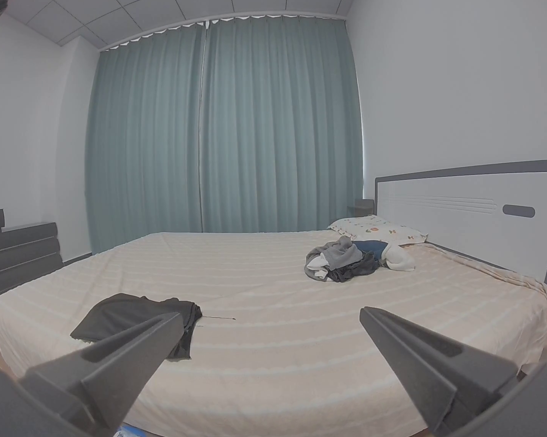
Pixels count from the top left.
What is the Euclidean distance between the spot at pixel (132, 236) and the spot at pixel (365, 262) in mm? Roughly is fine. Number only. 2355
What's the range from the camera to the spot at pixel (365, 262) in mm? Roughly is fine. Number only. 735
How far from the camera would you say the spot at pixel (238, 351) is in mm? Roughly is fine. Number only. 366
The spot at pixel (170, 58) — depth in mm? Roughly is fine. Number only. 1724
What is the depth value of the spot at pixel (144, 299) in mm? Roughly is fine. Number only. 490
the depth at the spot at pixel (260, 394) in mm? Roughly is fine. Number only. 267
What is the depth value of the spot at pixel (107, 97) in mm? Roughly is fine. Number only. 1754
